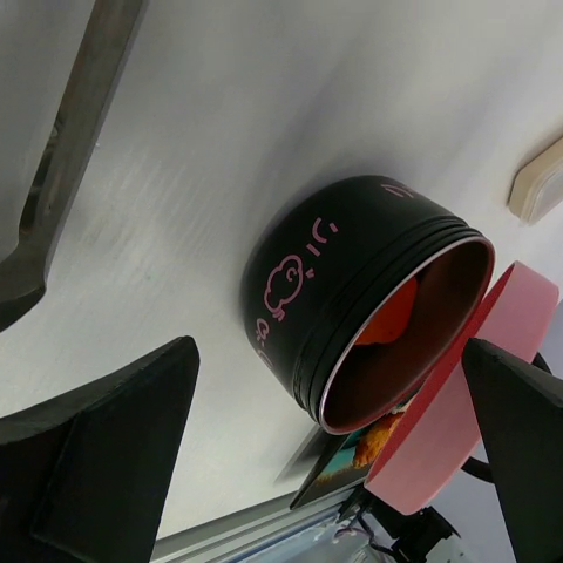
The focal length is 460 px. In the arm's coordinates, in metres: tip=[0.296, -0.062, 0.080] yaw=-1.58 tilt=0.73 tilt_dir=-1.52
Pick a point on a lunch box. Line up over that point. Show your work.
Lunch box: pixel (302, 293)
Where the gripper would land: (214, 232)
Gap right in the picture ≈ 0.014 m
Gap up in the picture ≈ -0.016 m
Picture right, in the arm's axes = (cos(yaw), sin(yaw)) = (cos(-1.58), sin(-1.58)) = (-0.009, -1.000)
Picture up, in the arm's axes = (-sin(yaw), cos(yaw)) = (1.000, -0.009)
Move = gap right × picture right + gap up × picture up = 0.014 × (-0.009, -1.000) + (-0.016) × (1.000, -0.009) = (-0.016, -0.014) m
New position = tip + move = (0.296, -0.062) + (-0.016, -0.014) = (0.280, -0.076) m
Distance to move = √((-0.016)² + (-0.014)²) = 0.021 m
Lined up to begin with (within 0.02 m)? 0.021 ≥ 0.02, so no
